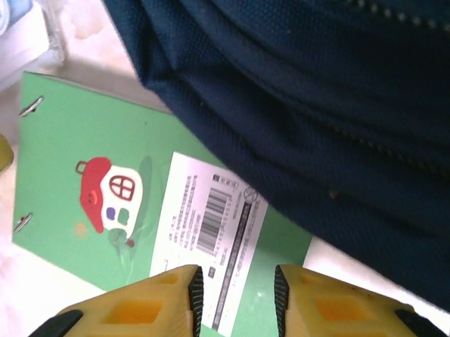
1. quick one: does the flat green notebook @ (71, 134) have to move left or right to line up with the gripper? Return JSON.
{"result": "right"}
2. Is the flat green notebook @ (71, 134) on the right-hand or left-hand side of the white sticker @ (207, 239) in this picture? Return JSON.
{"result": "left"}
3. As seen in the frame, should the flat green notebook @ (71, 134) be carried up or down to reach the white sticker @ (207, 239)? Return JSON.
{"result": "down"}
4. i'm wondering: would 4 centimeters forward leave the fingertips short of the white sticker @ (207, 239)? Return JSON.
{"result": false}
